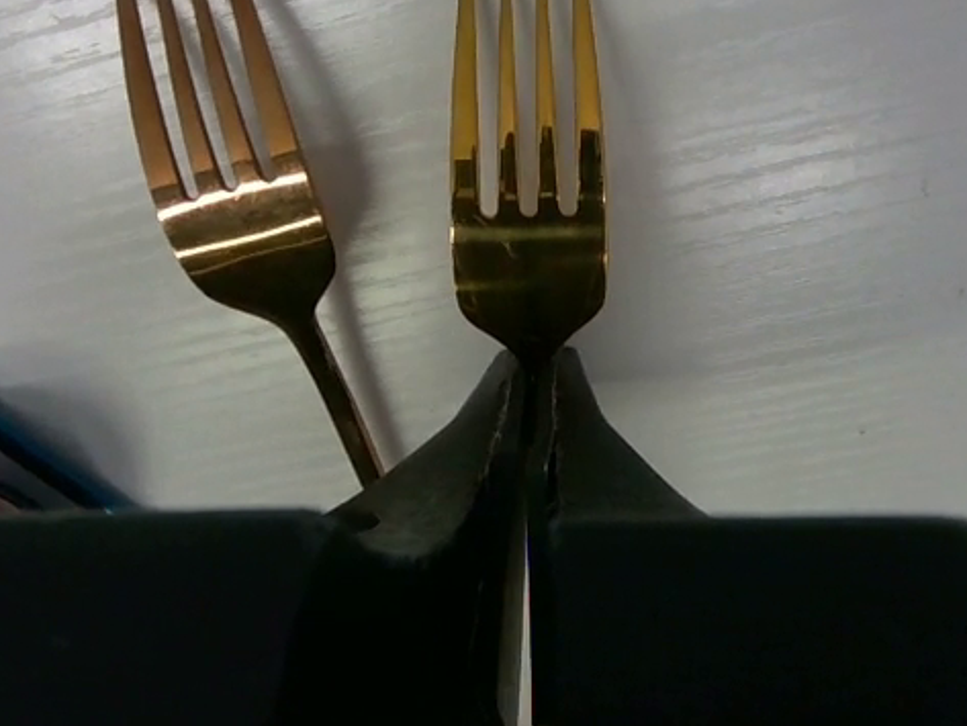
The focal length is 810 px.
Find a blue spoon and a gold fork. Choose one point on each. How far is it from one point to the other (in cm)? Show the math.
Blue spoon: pixel (80, 487), depth ~ 16.0 cm
Gold fork: pixel (248, 236), depth ~ 12.4 cm
Gap in the image plane ~ 6.9 cm
Depth gap = 16.0 - 12.4 = 3.6 cm
Distance = sqrt(gap in the image plane**2 + depth gap**2) = sqrt(6.9**2 + 3.6**2) = 7.8 cm
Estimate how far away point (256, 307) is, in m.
0.130
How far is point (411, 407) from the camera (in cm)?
15.7
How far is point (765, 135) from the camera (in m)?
0.135
